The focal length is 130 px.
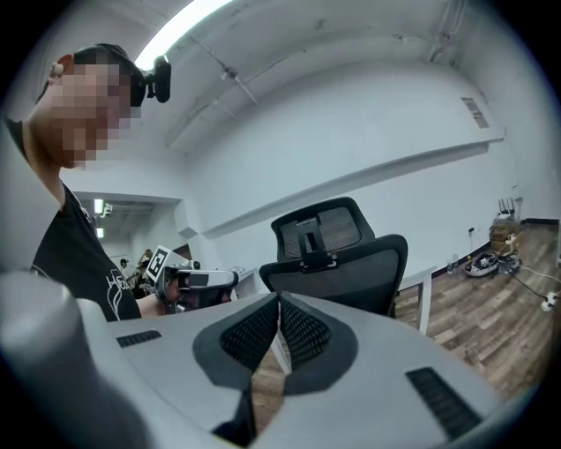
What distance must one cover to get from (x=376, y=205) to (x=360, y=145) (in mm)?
651

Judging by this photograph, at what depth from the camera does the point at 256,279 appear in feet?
5.710

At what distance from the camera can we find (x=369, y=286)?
0.343 m

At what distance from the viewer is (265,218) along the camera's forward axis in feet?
5.425

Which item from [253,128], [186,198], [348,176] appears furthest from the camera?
[186,198]

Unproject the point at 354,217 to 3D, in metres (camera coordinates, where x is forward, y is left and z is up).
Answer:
(0.369, -0.221, 0.021)

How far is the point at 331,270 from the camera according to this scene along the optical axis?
0.359 meters

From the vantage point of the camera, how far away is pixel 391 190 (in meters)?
1.121

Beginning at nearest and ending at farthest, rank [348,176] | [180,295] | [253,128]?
[180,295]
[348,176]
[253,128]

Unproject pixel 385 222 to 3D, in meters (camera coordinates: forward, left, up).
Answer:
(1.167, -1.080, 0.020)

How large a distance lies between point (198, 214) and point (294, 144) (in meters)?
1.717

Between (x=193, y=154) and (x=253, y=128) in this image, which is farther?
(x=193, y=154)

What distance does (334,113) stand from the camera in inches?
46.39

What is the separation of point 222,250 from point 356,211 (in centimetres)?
195.7

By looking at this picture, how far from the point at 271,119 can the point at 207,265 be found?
2.256m

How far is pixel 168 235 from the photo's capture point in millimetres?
2392

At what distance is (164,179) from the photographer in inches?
62.64

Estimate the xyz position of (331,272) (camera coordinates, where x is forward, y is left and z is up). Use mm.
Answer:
(362, -148, -139)

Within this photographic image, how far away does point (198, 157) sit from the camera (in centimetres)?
186.7

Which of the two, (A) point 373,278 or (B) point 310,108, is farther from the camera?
(B) point 310,108

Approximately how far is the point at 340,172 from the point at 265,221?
103.7 centimetres

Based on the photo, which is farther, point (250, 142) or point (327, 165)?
point (250, 142)

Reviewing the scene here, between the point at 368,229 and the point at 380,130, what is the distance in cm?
143.3
